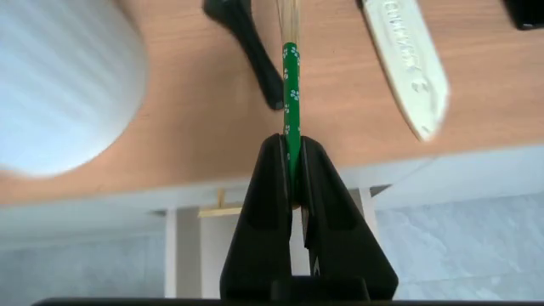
Operator: Determine the distance from the white utensil @ (407, 64) to point (195, 17). [cm] Say it as you would aloud.
Robot: twenty-two centimetres
Operator: Determine the distance from point (494, 31) to point (25, 175). [cm] Say it as you would aloud.
Robot: forty-seven centimetres
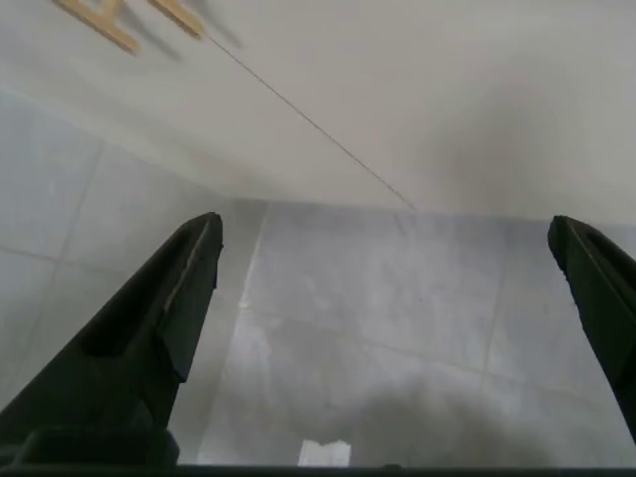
Operator: Determine the distance from the door handles @ (102, 24) to point (492, 371). [cm] Say it as you would aloud.
Robot: sixty-four centimetres
Operator: Determine the distance from point (452, 261) to point (411, 41). [cm] Say it as you would aloud.
Robot: fifty-four centimetres
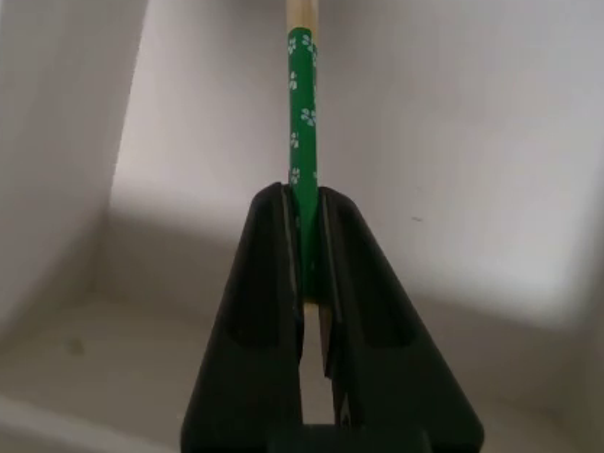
Operator: Determine the distance from point (84, 15) to point (77, 317). [cm] Say it as you would aloud.
Robot: seventeen centimetres
Operator: Determine the distance from the pale drawer floor @ (487, 129) to point (209, 161). [cm] Say it as you would aloud.
Robot: eighteen centimetres
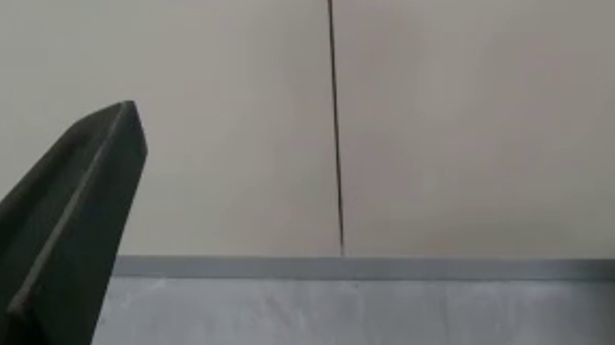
Operator: Determine the distance from point (401, 309) to point (556, 247). [cm] Say it as you would aloud.
Robot: twenty centimetres
Operator: Determine the distance from point (11, 129) to point (307, 258). [cm] Say it as you would aloud.
Robot: thirty-two centimetres
